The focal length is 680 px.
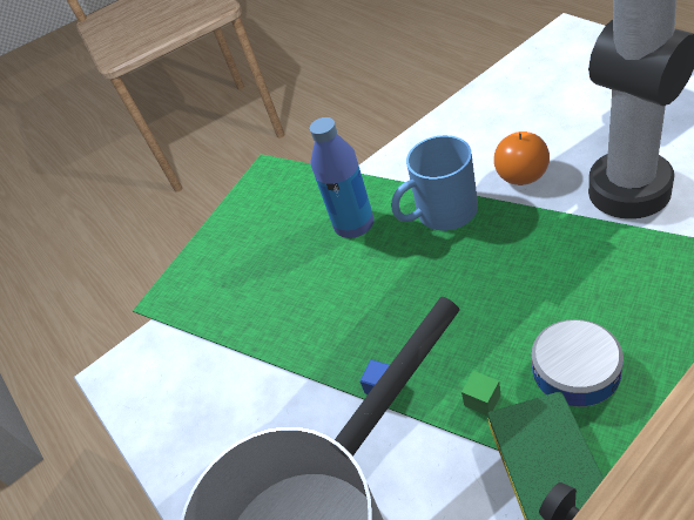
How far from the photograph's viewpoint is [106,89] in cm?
273.5

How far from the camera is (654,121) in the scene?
0.720 m

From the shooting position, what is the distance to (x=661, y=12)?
2.042ft

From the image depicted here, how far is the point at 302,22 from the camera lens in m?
2.710

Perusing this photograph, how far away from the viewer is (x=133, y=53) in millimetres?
1876

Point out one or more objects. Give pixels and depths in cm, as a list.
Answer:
- sponge [543,454]: 61.2 cm
- can [578,362]: 65.6 cm
- bottle [339,181]: 81.4 cm
- block [480,393]: 66.5 cm

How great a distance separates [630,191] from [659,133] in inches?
2.99

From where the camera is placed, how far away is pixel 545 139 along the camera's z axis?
929 millimetres

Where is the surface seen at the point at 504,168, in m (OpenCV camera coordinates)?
(0.197, -0.114, 0.852)

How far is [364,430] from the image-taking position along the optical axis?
59.8 centimetres

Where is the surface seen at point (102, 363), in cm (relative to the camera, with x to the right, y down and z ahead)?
(-31.0, 13.1, 84.9)

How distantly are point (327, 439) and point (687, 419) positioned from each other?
0.319 m

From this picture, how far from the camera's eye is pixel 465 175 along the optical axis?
2.638 feet

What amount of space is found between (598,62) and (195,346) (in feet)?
1.826

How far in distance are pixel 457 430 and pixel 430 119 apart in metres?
0.511
